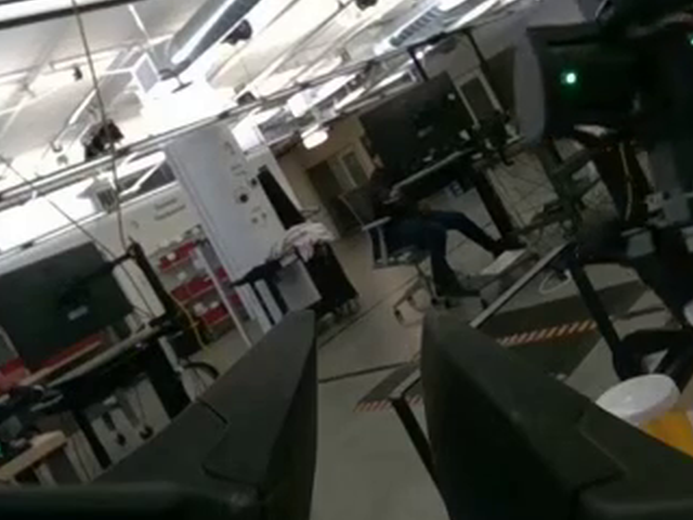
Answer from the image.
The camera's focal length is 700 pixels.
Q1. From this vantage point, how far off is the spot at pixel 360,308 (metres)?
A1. roughly 4.87 m

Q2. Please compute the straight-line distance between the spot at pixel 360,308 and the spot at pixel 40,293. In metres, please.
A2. roughly 2.34 m

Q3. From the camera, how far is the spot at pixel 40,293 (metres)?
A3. roughly 3.03 m

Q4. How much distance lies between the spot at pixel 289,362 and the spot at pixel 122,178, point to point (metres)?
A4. roughly 4.98 m

